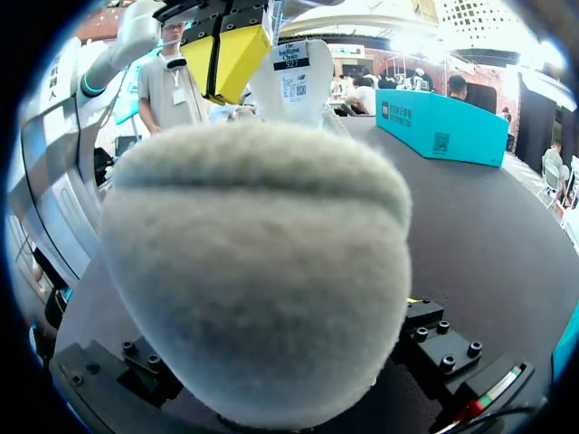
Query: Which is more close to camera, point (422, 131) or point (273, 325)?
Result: point (273, 325)
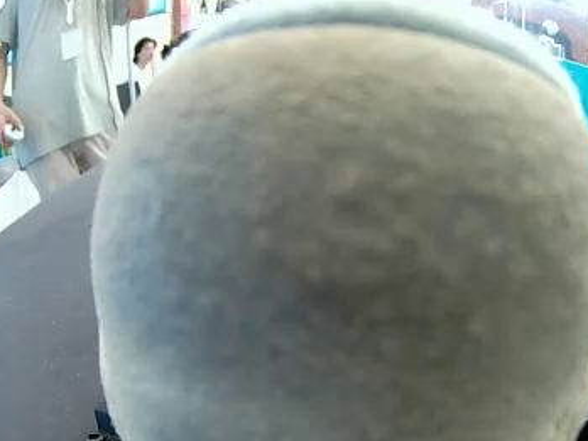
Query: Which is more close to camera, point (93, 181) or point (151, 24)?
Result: point (93, 181)
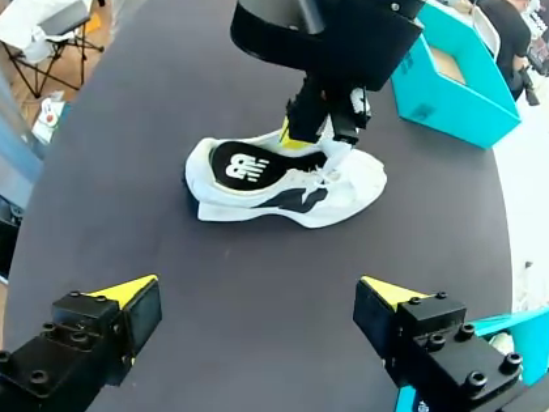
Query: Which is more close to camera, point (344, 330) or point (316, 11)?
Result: point (316, 11)
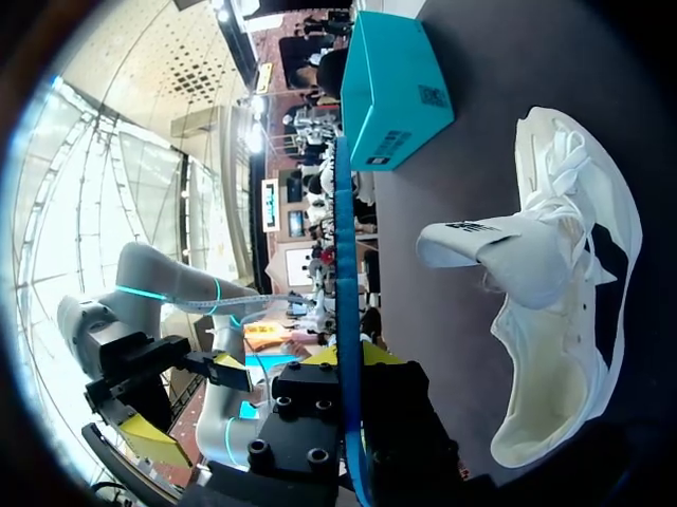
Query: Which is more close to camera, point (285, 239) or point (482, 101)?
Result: point (482, 101)
